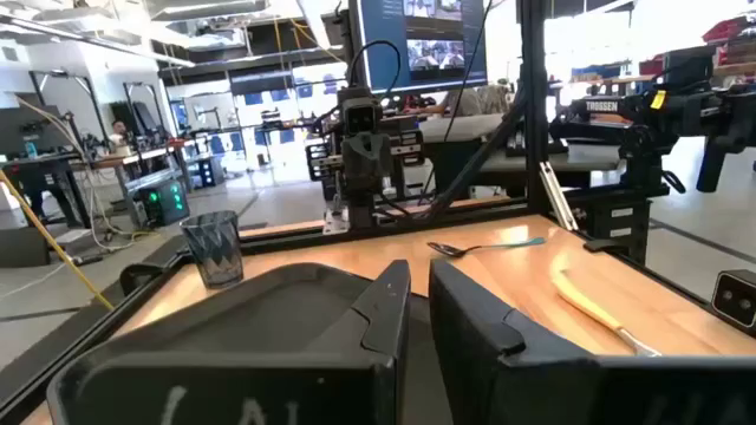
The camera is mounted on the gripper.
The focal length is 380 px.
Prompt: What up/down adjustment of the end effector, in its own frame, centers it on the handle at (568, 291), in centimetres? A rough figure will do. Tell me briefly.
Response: Move the gripper 20 cm down.

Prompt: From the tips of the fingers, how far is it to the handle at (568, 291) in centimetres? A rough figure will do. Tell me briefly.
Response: About 44 cm straight-line.

